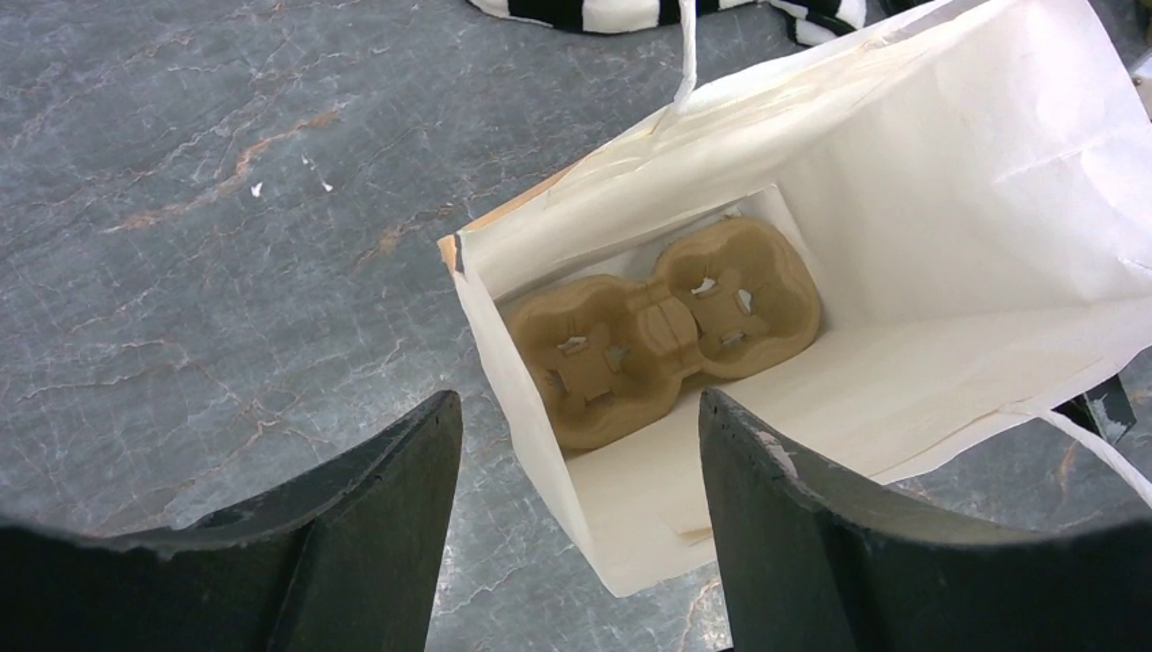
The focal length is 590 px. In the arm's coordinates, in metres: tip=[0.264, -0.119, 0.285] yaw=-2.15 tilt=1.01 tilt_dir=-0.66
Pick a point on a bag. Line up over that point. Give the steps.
Bag: pixel (933, 146)
Where the gripper would land: (533, 399)
Gap right in the image ≈ 0.166 m
Gap up in the image ≈ 0.110 m
Image right, in the arm's axes = (cos(yaw), sin(yaw)) = (cos(-2.15), sin(-2.15)) = (-0.547, -0.837)
Image up, in the arm's axes = (-sin(yaw), cos(yaw)) = (0.837, -0.547)
Move = gap right × image right + gap up × image up = 0.166 × (-0.547, -0.837) + 0.110 × (0.837, -0.547) = (0.001, -0.199) m
Goal = tip + move = (0.264, -0.119) + (0.001, -0.199) = (0.265, -0.318) m
Distance to move = √(0.001² + (-0.199)²) = 0.199 m
Lined up to begin with (within 0.02 m)? 0.199 ≥ 0.02, so no
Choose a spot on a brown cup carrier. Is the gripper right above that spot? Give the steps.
Brown cup carrier: pixel (613, 336)
Where the gripper would land: (533, 399)
Gap right in the image ≈ 0.054 m
Gap up in the image ≈ 0.044 m
Image right, in the arm's axes = (cos(yaw), sin(yaw)) = (cos(-2.15), sin(-2.15)) = (-0.547, -0.837)
Image up, in the arm's axes = (-sin(yaw), cos(yaw)) = (0.837, -0.547)
Move = gap right × image right + gap up × image up = 0.054 × (-0.547, -0.837) + 0.044 × (0.837, -0.547) = (0.007, -0.069) m
Goal = tip + move = (0.264, -0.119) + (0.007, -0.069) = (0.271, -0.188) m
Distance to move = √(0.007² + (-0.069)²) = 0.069 m
Lined up (within 0.02 m)? 0.069 ≥ 0.02, so no
